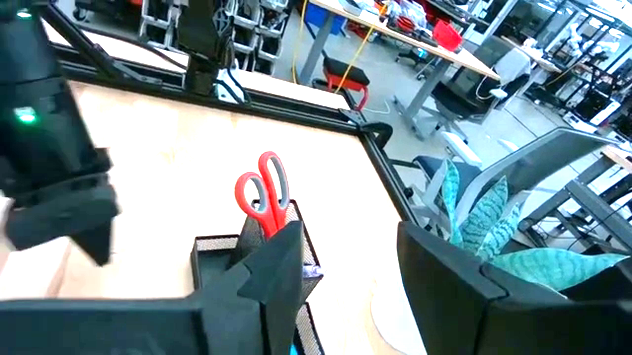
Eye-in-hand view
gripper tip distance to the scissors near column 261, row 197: 8.9 in
